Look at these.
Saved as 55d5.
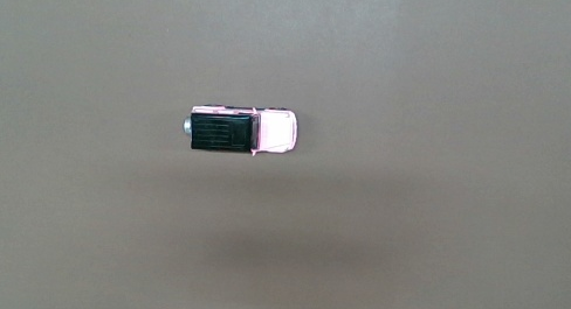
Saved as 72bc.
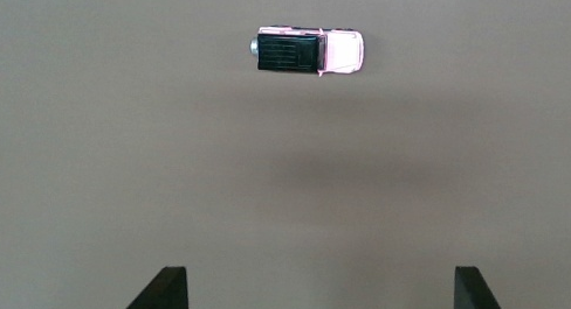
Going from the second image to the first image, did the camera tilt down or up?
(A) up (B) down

A

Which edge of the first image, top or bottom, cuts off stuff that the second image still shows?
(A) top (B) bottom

B

